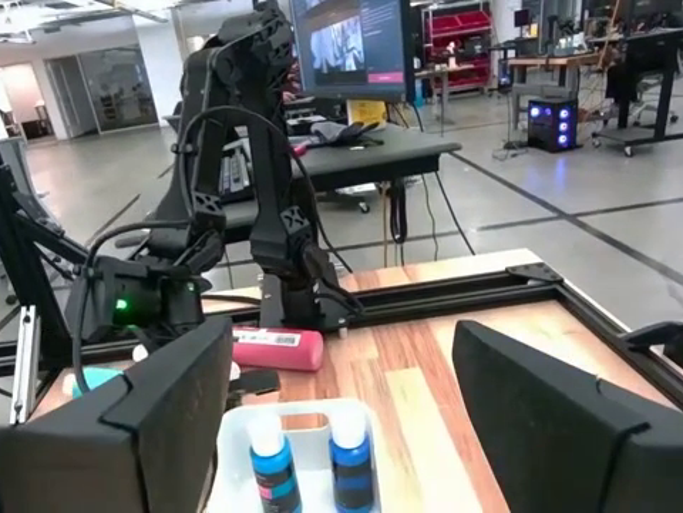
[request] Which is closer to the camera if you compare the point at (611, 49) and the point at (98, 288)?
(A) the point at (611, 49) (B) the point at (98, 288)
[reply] B
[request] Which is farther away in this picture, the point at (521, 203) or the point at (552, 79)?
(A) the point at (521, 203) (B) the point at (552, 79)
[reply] B
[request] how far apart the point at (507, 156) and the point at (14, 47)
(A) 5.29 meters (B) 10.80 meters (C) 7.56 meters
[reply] A
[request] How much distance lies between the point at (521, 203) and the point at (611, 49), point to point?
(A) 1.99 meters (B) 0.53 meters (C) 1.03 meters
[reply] A
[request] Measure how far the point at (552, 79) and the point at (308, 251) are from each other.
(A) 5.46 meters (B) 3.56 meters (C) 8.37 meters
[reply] A
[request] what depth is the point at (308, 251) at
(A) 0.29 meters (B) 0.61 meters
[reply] B
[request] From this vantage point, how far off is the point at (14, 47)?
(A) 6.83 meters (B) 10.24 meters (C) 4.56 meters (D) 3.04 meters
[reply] C
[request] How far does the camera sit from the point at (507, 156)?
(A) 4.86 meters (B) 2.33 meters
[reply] A
